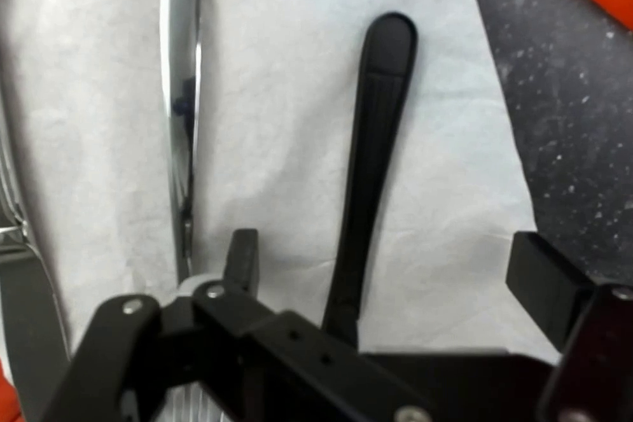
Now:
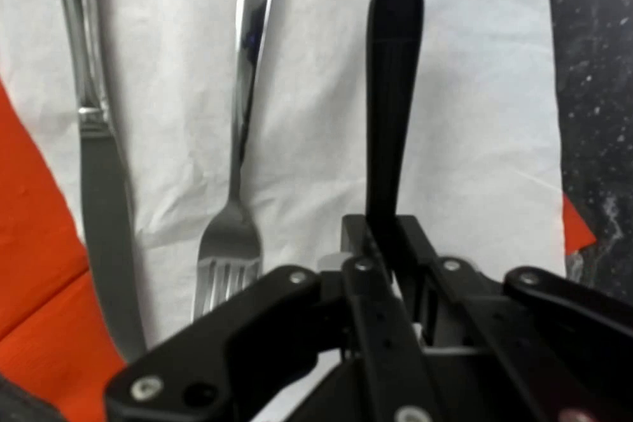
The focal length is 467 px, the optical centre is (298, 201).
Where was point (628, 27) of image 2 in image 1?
[589, 105]
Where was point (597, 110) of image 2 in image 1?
[571, 188]
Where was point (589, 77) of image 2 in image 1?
[559, 156]
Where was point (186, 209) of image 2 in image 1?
hidden
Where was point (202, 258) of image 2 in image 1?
hidden
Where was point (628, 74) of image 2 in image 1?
[597, 152]
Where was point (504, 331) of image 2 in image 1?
on the gripper
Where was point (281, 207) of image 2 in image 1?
hidden
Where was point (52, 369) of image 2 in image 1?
out of view
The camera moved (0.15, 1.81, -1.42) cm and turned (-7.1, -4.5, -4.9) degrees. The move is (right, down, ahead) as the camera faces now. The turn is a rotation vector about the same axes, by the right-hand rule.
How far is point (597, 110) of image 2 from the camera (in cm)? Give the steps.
Match in image 1: (571, 188)
Lens distortion: small
With the camera's turn undone = (571, 188) rotated by (7.1, 4.5, 4.9) degrees = (628, 154)
Disparity in y = 154 - 110 = 44 px
Pixels from centre = 154 - 201 = -47 px
Depth = (focal length · move down - pixels from centre · move ahead) / disparity = (467 · 1.81 - (-47) · (-1.42)) / 44 = (845.27 - 66.74) / 44 = 778.53 / 44 = 17.7 cm
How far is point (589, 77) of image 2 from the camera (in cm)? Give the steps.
Match in image 1: (559, 156)
Lens distortion: small
With the camera's turn undone = (559, 156) rotated by (7.1, 4.5, 4.9) degrees = (620, 119)
Disparity in y = 119 - 77 = 42 px
Pixels from centre = 119 - 201 = -82 px
Depth = (focal length · move down - pixels from centre · move ahead) / disparity = (467 · 1.81 - (-82) · (-1.42)) / 42 = (845.27 - 116.44) / 42 = 728.83 / 42 = 17.4 cm
